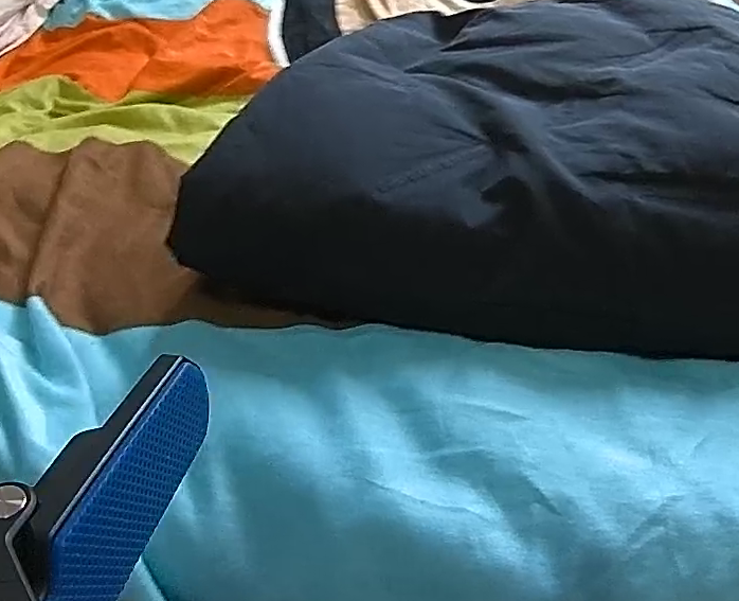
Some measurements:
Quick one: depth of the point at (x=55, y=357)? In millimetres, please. 269 millimetres
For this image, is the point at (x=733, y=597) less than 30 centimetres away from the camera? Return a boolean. true
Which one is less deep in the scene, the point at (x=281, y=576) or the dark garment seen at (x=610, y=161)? the point at (x=281, y=576)
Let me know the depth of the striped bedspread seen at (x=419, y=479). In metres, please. 0.217 metres
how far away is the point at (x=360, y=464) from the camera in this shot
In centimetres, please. 22.3 centimetres
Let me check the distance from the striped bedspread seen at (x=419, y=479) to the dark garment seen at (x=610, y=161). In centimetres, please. 15.5 centimetres
